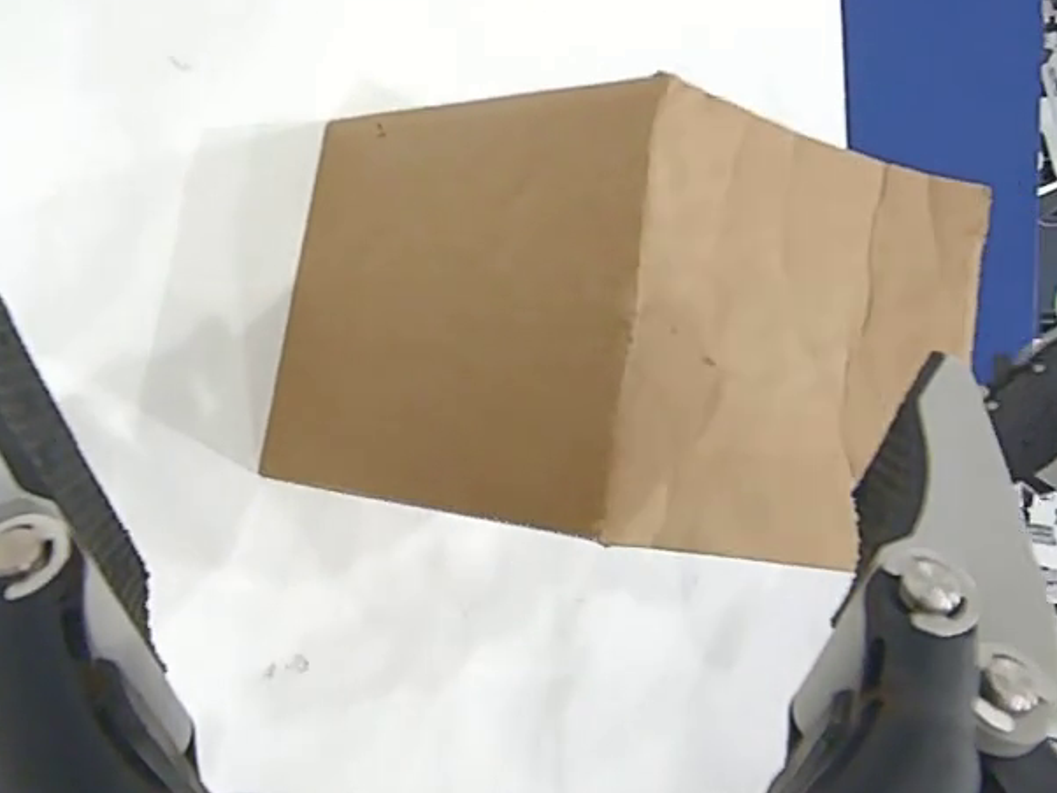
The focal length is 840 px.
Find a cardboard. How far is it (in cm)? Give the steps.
Pixel: (618, 311)
Edge pixels: (589, 537), (678, 81)
Apparent size = sqrt((678 - 589)^2 + (537 - 81)^2) = 465 px
Real size: about 7.7 cm
Distance from the camera = focal length * real size / apparent size = 840 * 7.7 / 465 = 13.9 cm
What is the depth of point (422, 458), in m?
0.153
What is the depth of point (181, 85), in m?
0.157
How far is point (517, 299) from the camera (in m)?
0.149
